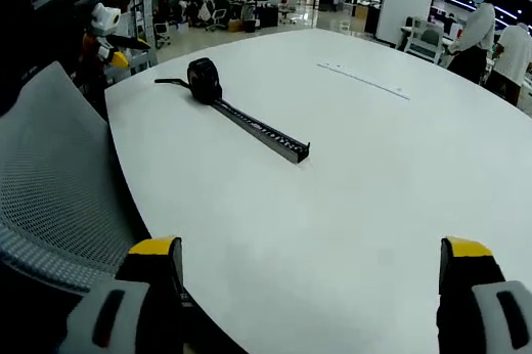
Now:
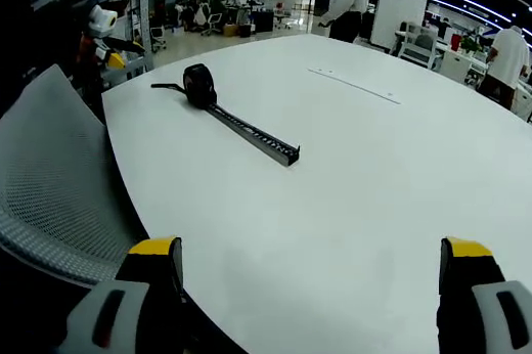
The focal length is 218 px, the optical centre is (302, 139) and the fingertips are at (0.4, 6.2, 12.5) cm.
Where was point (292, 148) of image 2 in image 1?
[301, 145]
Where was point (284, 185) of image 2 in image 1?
[292, 182]
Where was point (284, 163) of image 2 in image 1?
[293, 160]
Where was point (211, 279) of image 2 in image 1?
[213, 278]
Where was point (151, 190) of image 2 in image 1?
[154, 188]
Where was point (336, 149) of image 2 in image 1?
[345, 146]
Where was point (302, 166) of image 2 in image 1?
[311, 163]
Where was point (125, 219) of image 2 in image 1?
[126, 219]
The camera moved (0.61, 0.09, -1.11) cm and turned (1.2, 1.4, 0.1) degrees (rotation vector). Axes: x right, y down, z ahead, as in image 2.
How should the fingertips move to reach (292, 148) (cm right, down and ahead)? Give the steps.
Same point in image 1: (301, 145)
Lens distortion: small
Without the rotation = (301, 145) rotated by (-1.2, -1.4, -0.1) degrees = (296, 150)
Shift in x = 296 − 292 = 4 px, too small to triangulate
Depth ≈ 32.6 cm
Right of the camera = (x − centre x) × depth ÷ focal length = (292 − 302) × 32.6 ÷ 218 = -1.5 cm
Down from the camera = (y − centre y) × depth ÷ focal length = (148 − 139) × 32.6 ÷ 218 = 1.3 cm
Offset = (right, down, depth) − fingertips = (-1.5, 1.3, 32.6) − (0.4, 6.2, 12.5) = (-1.9, -4.9, 20.1) cm
Between the fingers? no
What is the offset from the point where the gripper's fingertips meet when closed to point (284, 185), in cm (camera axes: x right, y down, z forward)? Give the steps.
Same point in image 1: (292, 182)
Lens distortion: small
Without the rotation = (292, 182) rotated by (-1.2, -1.4, -0.1) degrees = (287, 187)
Shift in x = 287 − 284 = 3 px, too small to triangulate
Depth ≈ 29.0 cm
Right of the camera = (x − centre x) × depth ÷ focal length = (284 − 302) × 29.0 ÷ 218 = -2.4 cm
Down from the camera = (y − centre y) × depth ÷ focal length = (185 − 139) × 29.0 ÷ 218 = 6.1 cm
Offset = (right, down, depth) − fingertips = (-2.4, 6.1, 29.0) − (0.4, 6.2, 12.5) = (-2.8, -0.1, 16.5) cm
Between the fingers? no
